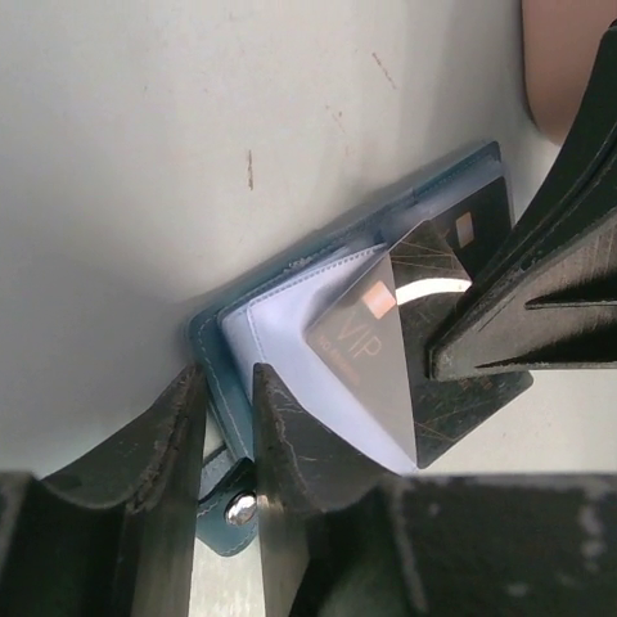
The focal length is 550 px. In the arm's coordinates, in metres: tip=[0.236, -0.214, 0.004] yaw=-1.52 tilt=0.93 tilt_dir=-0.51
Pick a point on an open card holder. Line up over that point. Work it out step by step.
Open card holder: at (266, 339)
Where the gripper would land: (222, 375)
Gap right in the picture ≈ 0.013 m
Gap up in the picture ≈ 0.009 m
Picture right, in the arm's axes = (cos(yaw), sin(yaw)) = (cos(-1.52), sin(-1.52)) = (0.051, -0.999)
Picture up, in the arm's axes = (-sin(yaw), cos(yaw)) = (0.999, 0.051)
Move = gap right * picture right + gap up * picture up = 0.013 * (0.051, -0.999) + 0.009 * (0.999, 0.051) = (0.010, -0.013) m
New position = tip + move = (0.236, -0.214) + (0.010, -0.013) = (0.246, -0.227) m
Length of the move = sqrt(0.010^2 + (-0.013)^2) = 0.016 m
Lined up before moving (within 0.02 m)? 0.016 < 0.02, so yes
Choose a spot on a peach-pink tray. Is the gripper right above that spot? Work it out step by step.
Peach-pink tray: at (571, 66)
Where the gripper would land: (222, 375)
Gap right in the picture ≈ 0.156 m
Gap up in the picture ≈ 0.102 m
Picture right, in the arm's axes = (cos(yaw), sin(yaw)) = (cos(-1.52), sin(-1.52)) = (0.051, -0.999)
Picture up, in the arm's axes = (-sin(yaw), cos(yaw)) = (0.999, 0.051)
Move = gap right * picture right + gap up * picture up = 0.156 * (0.051, -0.999) + 0.102 * (0.999, 0.051) = (0.110, -0.151) m
New position = tip + move = (0.236, -0.214) + (0.110, -0.151) = (0.346, -0.365) m
Length of the move = sqrt(0.110^2 + (-0.151)^2) = 0.187 m
Lined up (within 0.02 m)? 0.187 >= 0.02, so no
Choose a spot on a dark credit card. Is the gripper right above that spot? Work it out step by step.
Dark credit card: at (383, 348)
Where the gripper would land: (222, 375)
Gap right in the picture ≈ 0.059 m
Gap up in the picture ≈ 0.001 m
Picture right, in the arm's axes = (cos(yaw), sin(yaw)) = (cos(-1.52), sin(-1.52)) = (0.051, -0.999)
Picture up, in the arm's axes = (-sin(yaw), cos(yaw)) = (0.999, 0.051)
Move = gap right * picture right + gap up * picture up = 0.059 * (0.051, -0.999) + 0.001 * (0.999, 0.051) = (0.004, -0.059) m
New position = tip + move = (0.236, -0.214) + (0.004, -0.059) = (0.240, -0.273) m
Length of the move = sqrt(0.004^2 + (-0.059)^2) = 0.059 m
Lined up (within 0.02 m)? 0.059 >= 0.02, so no
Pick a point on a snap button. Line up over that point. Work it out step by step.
Snap button: at (238, 510)
Where the gripper would land: (222, 375)
Gap right in the picture ≈ 0.005 m
Gap up in the picture ≈ -0.040 m
Picture right, in the arm's axes = (cos(yaw), sin(yaw)) = (cos(-1.52), sin(-1.52)) = (0.051, -0.999)
Picture up, in the arm's axes = (-sin(yaw), cos(yaw)) = (0.999, 0.051)
Move = gap right * picture right + gap up * picture up = 0.005 * (0.051, -0.999) + (-0.040) * (0.999, 0.051) = (-0.040, -0.007) m
New position = tip + move = (0.236, -0.214) + (-0.040, -0.007) = (0.196, -0.221) m
Length of the move = sqrt((-0.040)^2 + (-0.007)^2) = 0.041 m
Lined up before moving (within 0.02 m)? 0.041 >= 0.02, so no
